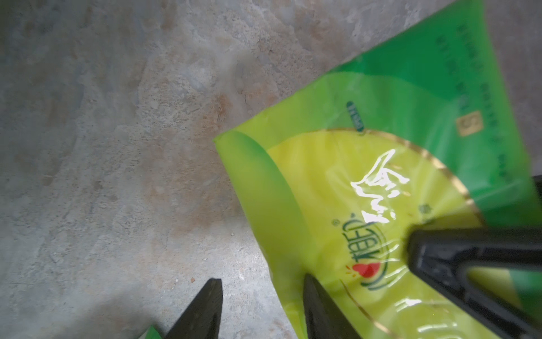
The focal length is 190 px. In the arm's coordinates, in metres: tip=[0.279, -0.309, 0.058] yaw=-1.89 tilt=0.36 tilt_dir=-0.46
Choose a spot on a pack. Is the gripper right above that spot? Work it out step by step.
Pack: at (337, 191)
Spot straight below the gripper: (264, 280)
Error right in the image ≈ 0.032 m
Error up in the image ≈ 0.045 m
Image right, in the arm's axes = (cos(yaw), sin(yaw)) = (cos(-1.89), sin(-1.89)) = (-0.314, -0.949)
Image up, in the arm's axes = (-sin(yaw), cos(yaw)) = (0.949, -0.314)
Move = error right * image right + error up * image up = 0.032 * (-0.314, -0.949) + 0.045 * (0.949, -0.314) = (0.033, -0.044) m
New position = tip + move = (0.279, -0.309) + (0.033, -0.044) = (0.312, -0.353) m
Length of the move = sqrt(0.033^2 + (-0.044)^2) = 0.055 m
Lined up (within 0.02 m)? 0.055 >= 0.02, so no
